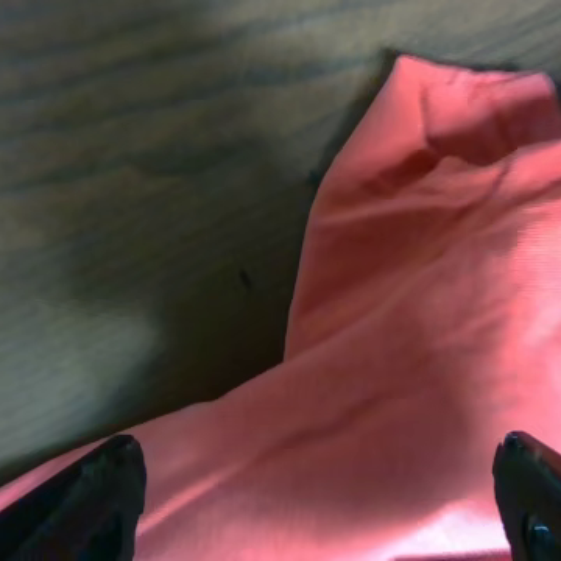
Along the gripper's pointing direction, the wrinkled red cloth near 558,281 lies ahead of the fingertips by 72 mm.
To line the gripper up with the wrinkled red cloth near 558,281, it needs to move 75 mm to the right.
